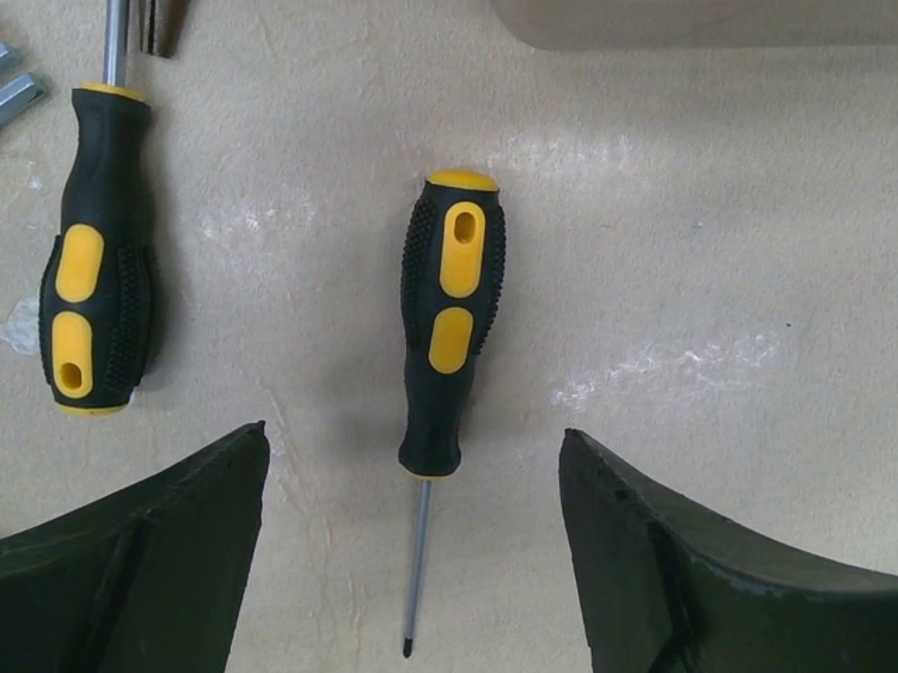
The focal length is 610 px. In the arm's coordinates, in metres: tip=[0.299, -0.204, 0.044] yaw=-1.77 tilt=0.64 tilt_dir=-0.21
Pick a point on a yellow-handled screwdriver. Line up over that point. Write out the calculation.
Yellow-handled screwdriver: at (96, 285)
Spot straight below the gripper: (416, 418)
Gap right in the picture ~ -0.078 m
Gap up in the picture ~ 0.036 m
Picture right, in the arm's axes = (cos(yaw), sin(yaw)) = (cos(-1.77), sin(-1.77)) = (-0.198, -0.980)
Picture up, in the arm's axes = (-sin(yaw), cos(yaw)) = (0.980, -0.198)
Move = gap right * picture right + gap up * picture up = -0.078 * (-0.198, -0.980) + 0.036 * (0.980, -0.198) = (0.051, 0.069) m
Target = tip + move = (0.299, -0.204) + (0.051, 0.069) = (0.350, -0.135) m
Distance to move = sqrt(0.051**2 + 0.069**2) = 0.086 m
Already lined up (within 0.02 m)? 0.086 >= 0.02, so no
